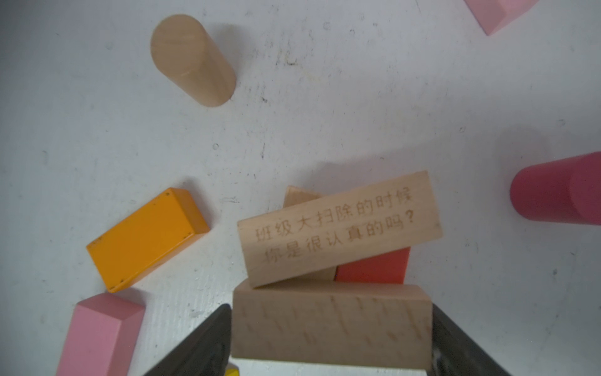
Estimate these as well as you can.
Distance of the point at 304,321 from the lens? approximately 7.9cm
In this photo, does the point at 530,242 lie less than 5.7cm from the point the shot was taken from? Yes or no? no
How much distance separates the camera from the point at 236,102? approximately 12.7cm
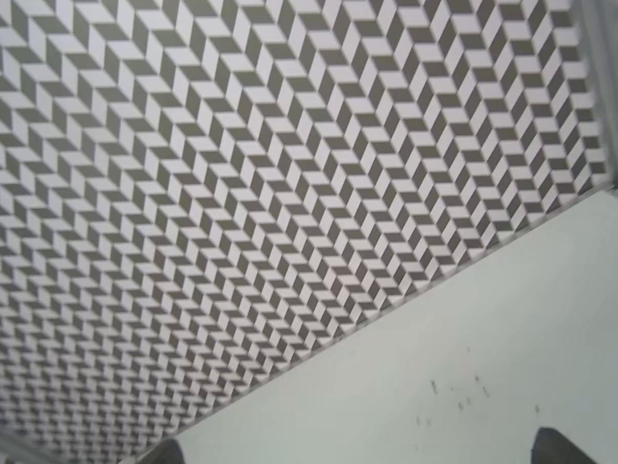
Distance of the point at 153,463 from the lens? approximately 8.0cm
In this photo, does the point at 139,78 lie less than 90cm from the point the shot was taken from? Yes or no? yes
How much distance separates the camera from the point at 337,429? approximately 43.1cm
